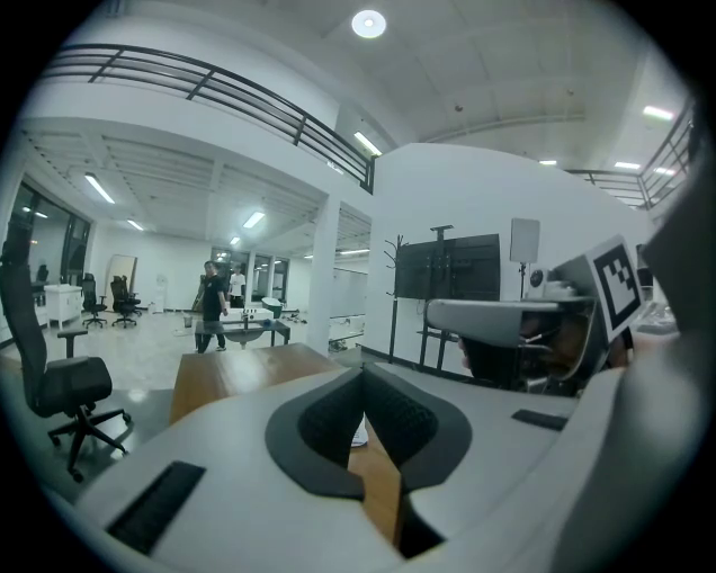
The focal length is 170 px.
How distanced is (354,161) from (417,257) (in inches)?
86.93

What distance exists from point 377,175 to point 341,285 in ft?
7.238

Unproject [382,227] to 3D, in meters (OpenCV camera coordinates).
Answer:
(0.400, -0.973, 2.706)

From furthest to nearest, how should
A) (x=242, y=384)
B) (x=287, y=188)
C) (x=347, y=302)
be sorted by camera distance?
(x=347, y=302) → (x=287, y=188) → (x=242, y=384)

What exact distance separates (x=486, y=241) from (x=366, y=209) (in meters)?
1.915

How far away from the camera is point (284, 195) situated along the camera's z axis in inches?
99.78

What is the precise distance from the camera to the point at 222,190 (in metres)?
2.204

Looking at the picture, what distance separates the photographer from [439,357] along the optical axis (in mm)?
1542

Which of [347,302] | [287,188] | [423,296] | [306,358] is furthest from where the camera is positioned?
[347,302]

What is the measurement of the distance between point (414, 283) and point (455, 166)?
1801 mm

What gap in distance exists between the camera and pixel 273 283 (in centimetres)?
606.0

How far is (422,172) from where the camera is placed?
2.228 metres

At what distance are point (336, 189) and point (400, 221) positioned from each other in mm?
1068

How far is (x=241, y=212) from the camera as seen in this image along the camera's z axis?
3084 mm

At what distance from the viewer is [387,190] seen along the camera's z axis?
266.6 centimetres

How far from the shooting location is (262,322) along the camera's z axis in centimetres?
197.6

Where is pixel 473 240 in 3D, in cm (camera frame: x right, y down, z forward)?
(117.0, -46.7, 149.2)

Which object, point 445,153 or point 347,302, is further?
point 347,302

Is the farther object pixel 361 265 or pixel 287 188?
pixel 361 265

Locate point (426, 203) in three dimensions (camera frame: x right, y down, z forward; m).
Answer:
(0.977, -1.200, 2.193)

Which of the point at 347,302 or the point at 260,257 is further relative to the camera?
the point at 260,257

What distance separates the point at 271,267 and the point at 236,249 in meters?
1.469

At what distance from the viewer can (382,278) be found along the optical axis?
8.676ft
